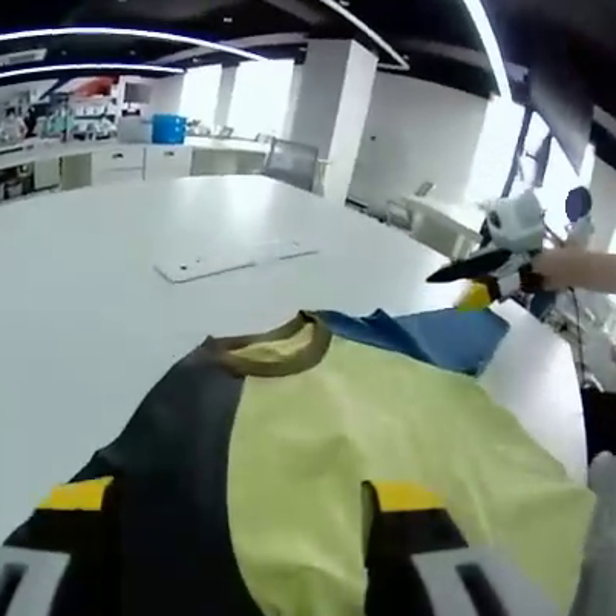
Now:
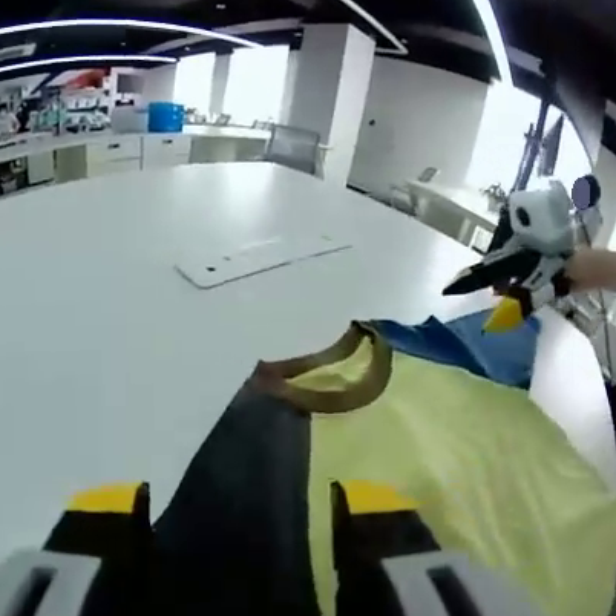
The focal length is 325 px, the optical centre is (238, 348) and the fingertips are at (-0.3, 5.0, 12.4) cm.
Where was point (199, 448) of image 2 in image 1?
[143, 399]
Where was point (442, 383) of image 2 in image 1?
[378, 364]
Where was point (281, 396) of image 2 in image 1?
[221, 362]
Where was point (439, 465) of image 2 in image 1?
[362, 433]
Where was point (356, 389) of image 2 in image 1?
[290, 362]
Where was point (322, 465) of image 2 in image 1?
[247, 416]
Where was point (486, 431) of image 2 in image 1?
[421, 409]
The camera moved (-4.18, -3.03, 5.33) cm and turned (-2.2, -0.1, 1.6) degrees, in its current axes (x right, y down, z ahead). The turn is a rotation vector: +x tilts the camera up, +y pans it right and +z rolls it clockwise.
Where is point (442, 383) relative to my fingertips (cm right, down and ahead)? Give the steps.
In image 1: (378, 364)
Lens distortion: too large to triangulate
Estimated depth ≈ 25.0 cm
Right of the camera ≈ 18.4 cm
Down from the camera ≈ 3.2 cm
Offset = (right, down, depth) - fingertips = (18.4, 3.2, 25.0) - (-0.3, 5.0, 12.4) = (18.7, -1.8, 12.6) cm
Would the fingertips close on that exact spot? no
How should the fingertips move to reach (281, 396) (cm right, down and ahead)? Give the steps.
In image 1: (221, 362)
Lens distortion: small
Without the rotation = (221, 362) rotated by (2.2, 0.1, -1.6) degrees = (222, 350)
Disparity in x = 222 - 281 = -59 px
Pixels from centre = 222 - 238 = -16 px
Depth = (focal length · move right - pixels from centre · move ahead) / disparity = (325 · (-4.18) - (-16) · 5.33) / (-59) = (-1358.5 - (-85.28)) / (-59) = -1273.22 / (-59) = 21.6 cm
Right of the camera = (x - centre x) · depth / focal length = (281 - 238) · 21.6 / 325 = 2.9 cm
Down from the camera = (y - centre y) · depth / focal length = (396 - 348) · 21.6 / 325 = 3.2 cm
Offset = (right, down, depth) - fingertips = (2.9, 3.2, 21.6) - (-0.3, 5.0, 12.4) = (3.2, -1.8, 9.2) cm
Would the fingertips close on that exact spot? no
